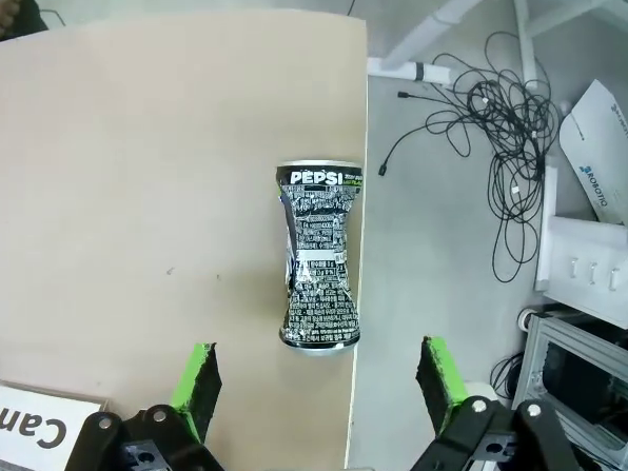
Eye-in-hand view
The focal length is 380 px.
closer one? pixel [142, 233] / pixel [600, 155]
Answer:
pixel [142, 233]
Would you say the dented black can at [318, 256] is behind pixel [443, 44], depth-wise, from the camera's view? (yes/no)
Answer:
no
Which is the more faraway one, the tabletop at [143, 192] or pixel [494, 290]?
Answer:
pixel [494, 290]
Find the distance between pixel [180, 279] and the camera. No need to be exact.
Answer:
about 24 cm
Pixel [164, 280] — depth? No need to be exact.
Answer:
about 24 cm
